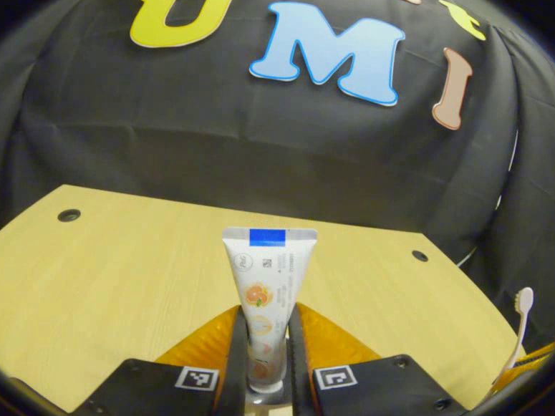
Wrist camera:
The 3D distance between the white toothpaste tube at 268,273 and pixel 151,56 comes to 21.9 in.
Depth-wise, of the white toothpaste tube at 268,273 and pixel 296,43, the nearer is the white toothpaste tube at 268,273.
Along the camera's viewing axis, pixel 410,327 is 11.3 in out.
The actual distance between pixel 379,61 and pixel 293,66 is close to 8.5 in.
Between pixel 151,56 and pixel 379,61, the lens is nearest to pixel 151,56.
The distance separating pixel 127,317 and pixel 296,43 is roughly 24.9 in.
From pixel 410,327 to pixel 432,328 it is 2.2 in.
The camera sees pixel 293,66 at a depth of 16.1 in.
